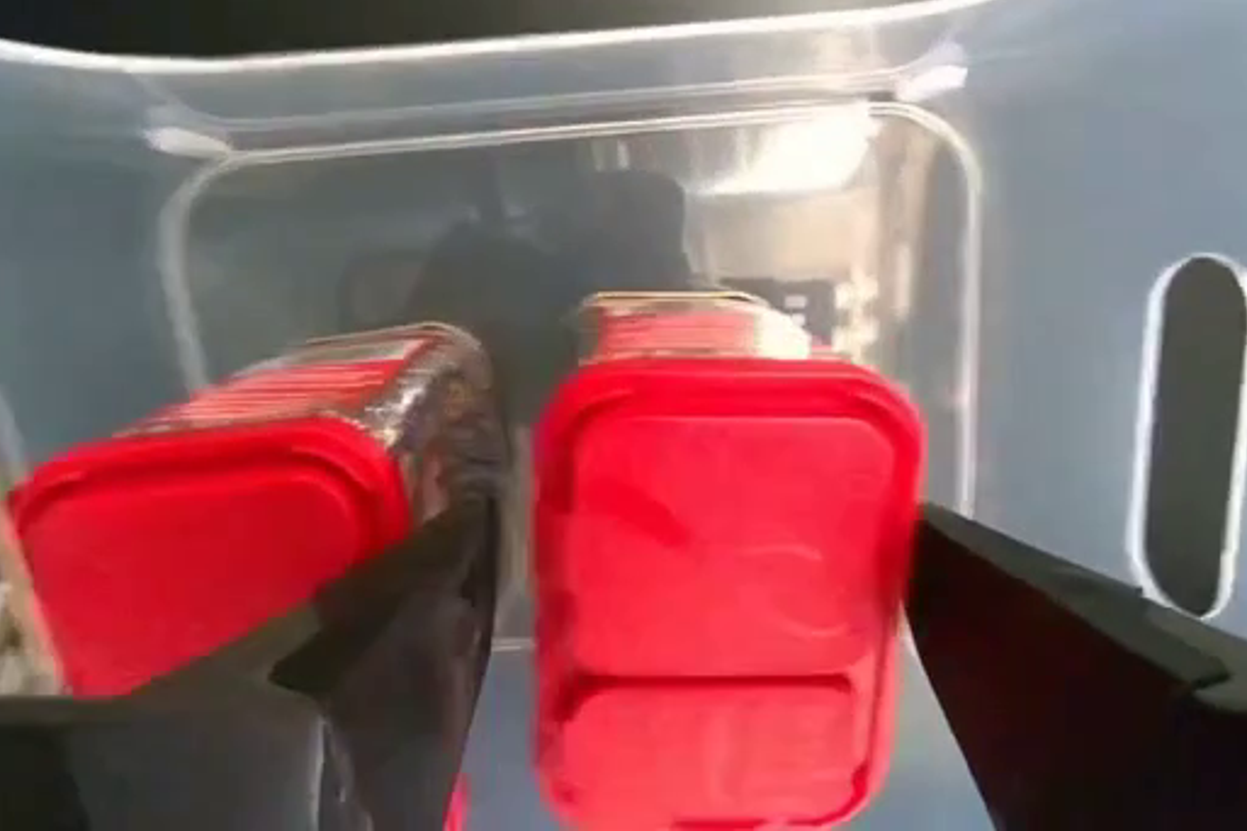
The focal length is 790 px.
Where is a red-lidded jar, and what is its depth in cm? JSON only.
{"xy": [728, 574], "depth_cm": 9.5}
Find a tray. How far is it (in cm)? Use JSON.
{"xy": [1202, 178], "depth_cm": 17.7}
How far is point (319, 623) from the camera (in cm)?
6.9
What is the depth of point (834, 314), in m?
0.180
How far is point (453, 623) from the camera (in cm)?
8.4
